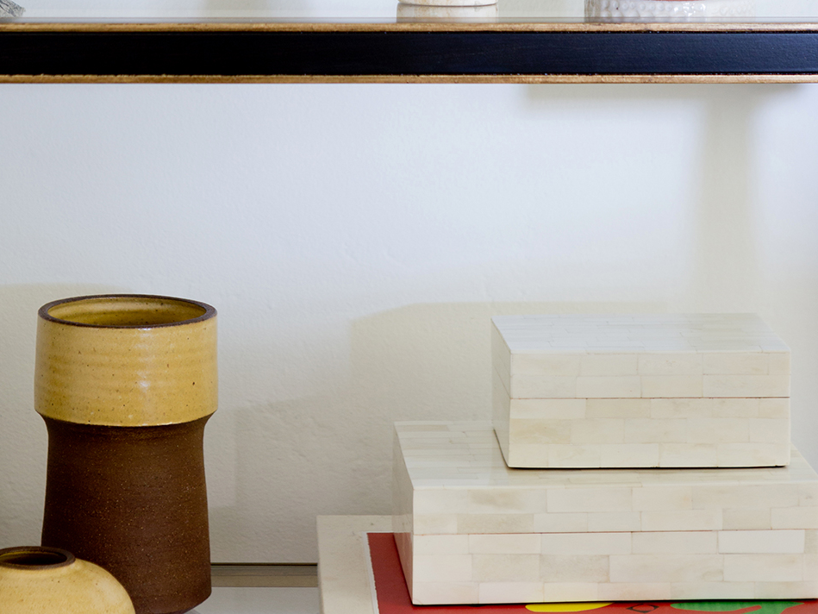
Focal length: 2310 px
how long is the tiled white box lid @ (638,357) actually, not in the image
0.20 m
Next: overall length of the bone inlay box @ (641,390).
0.20 m
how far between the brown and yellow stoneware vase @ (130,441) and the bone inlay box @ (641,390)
0.35 m
